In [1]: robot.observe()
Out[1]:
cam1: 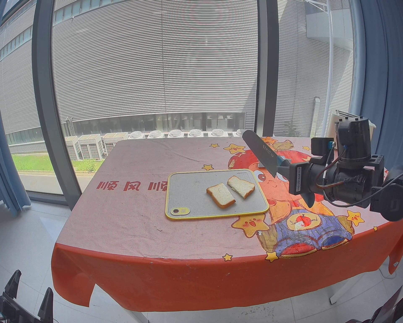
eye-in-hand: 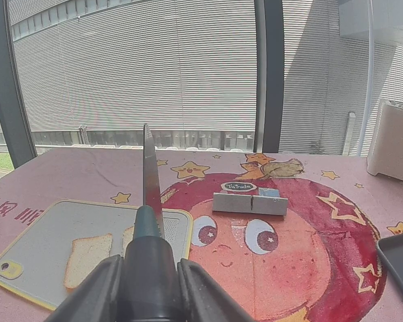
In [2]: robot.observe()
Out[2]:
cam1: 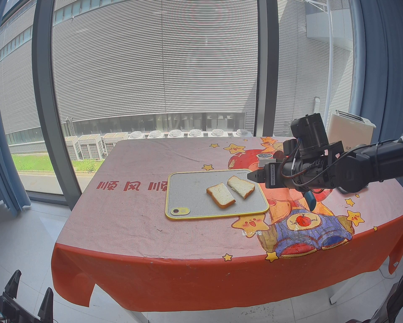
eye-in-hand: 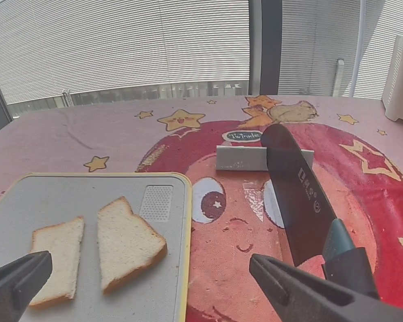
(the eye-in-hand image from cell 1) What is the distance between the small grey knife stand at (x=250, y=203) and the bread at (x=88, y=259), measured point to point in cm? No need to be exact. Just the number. 24
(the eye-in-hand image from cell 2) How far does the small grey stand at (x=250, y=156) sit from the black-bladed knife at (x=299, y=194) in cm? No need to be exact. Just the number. 9
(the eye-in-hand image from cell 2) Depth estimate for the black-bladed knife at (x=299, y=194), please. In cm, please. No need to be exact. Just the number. 17
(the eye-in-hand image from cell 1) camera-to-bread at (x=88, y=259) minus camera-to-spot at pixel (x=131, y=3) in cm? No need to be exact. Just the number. -55
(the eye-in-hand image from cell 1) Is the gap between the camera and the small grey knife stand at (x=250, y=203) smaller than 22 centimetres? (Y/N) N.
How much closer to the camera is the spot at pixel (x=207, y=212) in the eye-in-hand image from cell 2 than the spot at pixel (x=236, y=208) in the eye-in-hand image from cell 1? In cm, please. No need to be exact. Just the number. 12
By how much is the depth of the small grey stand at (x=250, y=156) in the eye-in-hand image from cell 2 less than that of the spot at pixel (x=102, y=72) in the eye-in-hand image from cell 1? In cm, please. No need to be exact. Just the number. 67
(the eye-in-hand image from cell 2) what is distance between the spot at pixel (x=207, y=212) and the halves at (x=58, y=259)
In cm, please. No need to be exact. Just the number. 14
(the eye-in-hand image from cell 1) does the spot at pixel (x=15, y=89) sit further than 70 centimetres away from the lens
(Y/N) Y.
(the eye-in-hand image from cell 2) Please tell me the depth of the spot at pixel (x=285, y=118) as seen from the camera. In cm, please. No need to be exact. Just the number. 37
